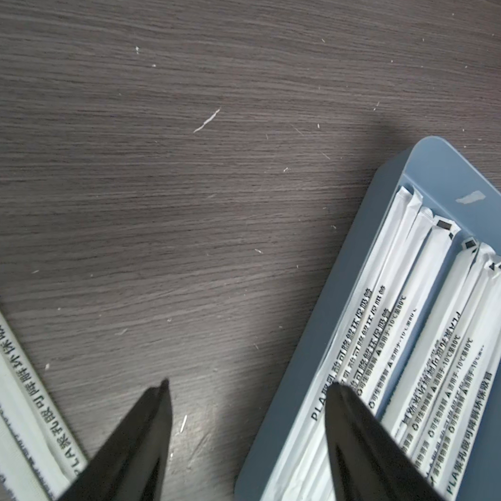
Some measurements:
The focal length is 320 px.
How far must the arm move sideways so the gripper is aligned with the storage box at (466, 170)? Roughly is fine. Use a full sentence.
Relative to the jaws, the side-to-side position of the storage box at (466, 170) is 0.16 m to the right.
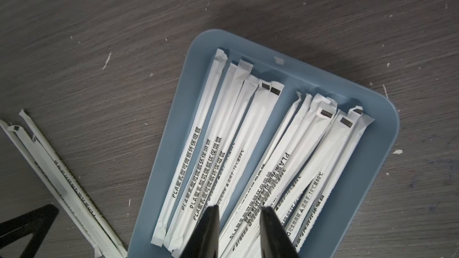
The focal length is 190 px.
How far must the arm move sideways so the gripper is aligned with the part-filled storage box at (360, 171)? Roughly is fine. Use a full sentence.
Relative to the jaws, the side-to-side position of the part-filled storage box at (360, 171) is 0.11 m to the right.
